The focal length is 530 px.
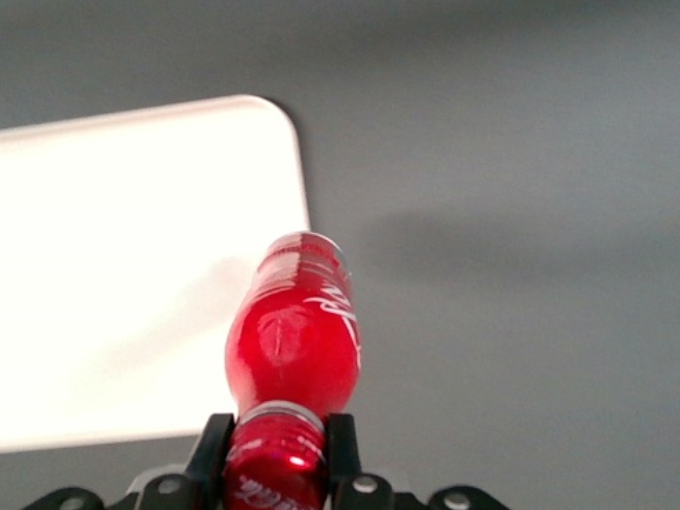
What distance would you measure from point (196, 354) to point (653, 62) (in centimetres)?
41.0

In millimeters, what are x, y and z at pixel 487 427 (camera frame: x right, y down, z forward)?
(126, 148, 460)

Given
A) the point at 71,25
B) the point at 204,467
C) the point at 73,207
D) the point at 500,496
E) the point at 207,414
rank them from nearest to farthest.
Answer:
the point at 204,467 → the point at 71,25 → the point at 73,207 → the point at 207,414 → the point at 500,496

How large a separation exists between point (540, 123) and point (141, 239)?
0.32 metres

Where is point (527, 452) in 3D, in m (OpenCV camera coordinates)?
(0.162, 0.172, 0.466)

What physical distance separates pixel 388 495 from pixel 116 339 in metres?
0.38

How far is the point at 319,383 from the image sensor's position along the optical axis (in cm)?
15.8

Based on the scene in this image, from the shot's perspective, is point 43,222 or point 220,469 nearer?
point 220,469

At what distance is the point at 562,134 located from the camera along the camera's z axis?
1.327ft

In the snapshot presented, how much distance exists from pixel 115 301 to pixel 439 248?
0.26 meters

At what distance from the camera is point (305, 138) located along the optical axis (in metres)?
0.40

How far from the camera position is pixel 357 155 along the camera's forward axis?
40.2 centimetres

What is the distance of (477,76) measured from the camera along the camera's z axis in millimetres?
393

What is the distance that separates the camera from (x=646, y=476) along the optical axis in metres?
0.48

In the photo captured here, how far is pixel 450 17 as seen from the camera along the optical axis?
383mm

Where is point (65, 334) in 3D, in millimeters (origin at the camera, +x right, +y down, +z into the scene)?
(-227, 66, 424)

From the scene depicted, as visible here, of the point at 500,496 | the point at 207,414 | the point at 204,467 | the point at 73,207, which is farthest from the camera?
the point at 500,496

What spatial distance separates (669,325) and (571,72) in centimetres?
22.0

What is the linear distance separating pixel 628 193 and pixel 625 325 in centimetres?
10.8

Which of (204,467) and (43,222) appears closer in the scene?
(204,467)

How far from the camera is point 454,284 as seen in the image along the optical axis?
429 mm

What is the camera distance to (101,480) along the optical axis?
45.8 centimetres

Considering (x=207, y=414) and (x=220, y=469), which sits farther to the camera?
(x=207, y=414)
